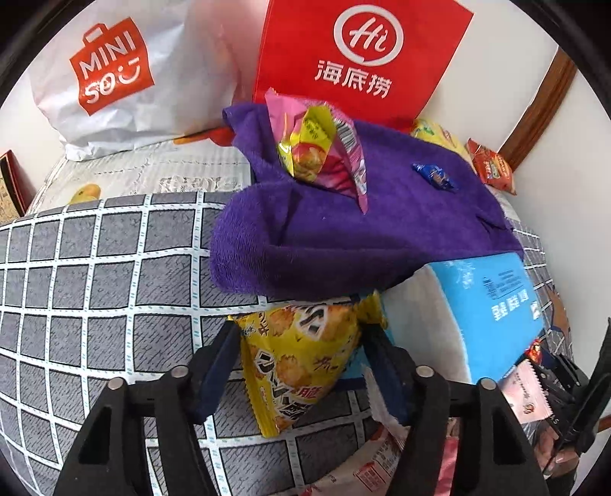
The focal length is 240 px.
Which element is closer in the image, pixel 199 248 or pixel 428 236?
pixel 199 248

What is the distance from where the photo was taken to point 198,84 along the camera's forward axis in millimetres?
167

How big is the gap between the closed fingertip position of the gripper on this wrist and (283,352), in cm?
3.5

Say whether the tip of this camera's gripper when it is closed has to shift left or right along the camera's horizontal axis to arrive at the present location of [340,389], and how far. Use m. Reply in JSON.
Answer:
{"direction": "right", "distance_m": 0.023}

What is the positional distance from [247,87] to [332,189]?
0.624 ft

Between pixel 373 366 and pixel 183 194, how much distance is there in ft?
0.56

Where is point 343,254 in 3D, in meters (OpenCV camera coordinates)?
(0.023, -0.006, 0.128)

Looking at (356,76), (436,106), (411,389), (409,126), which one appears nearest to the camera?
(411,389)

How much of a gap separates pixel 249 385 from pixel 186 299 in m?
0.06

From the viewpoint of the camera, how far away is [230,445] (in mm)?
93

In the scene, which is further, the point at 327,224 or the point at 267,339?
the point at 327,224

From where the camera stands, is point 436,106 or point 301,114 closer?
point 301,114

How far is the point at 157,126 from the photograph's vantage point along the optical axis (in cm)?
18.4

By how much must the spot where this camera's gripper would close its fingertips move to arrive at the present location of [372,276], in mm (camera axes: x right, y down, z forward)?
(44, -28, 10)

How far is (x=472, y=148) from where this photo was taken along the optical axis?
0.39m

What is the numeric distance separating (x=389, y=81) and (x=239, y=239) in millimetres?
269

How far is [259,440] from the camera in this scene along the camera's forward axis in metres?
0.10

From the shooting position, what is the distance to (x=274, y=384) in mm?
98

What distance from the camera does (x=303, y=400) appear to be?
96mm

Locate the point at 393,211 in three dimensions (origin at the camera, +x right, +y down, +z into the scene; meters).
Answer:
(0.090, -0.052, 0.212)

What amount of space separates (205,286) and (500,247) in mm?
334

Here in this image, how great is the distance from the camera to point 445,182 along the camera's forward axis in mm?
260

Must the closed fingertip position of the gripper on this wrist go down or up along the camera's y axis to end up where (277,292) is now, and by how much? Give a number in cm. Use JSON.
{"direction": "up", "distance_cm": 1.9}

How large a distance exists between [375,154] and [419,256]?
0.18 meters

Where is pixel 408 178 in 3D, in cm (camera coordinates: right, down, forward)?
(13.4, -10.8, 25.7)

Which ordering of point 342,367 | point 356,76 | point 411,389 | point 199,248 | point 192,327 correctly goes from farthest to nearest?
point 356,76, point 199,248, point 192,327, point 342,367, point 411,389

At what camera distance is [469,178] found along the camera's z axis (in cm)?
27.7
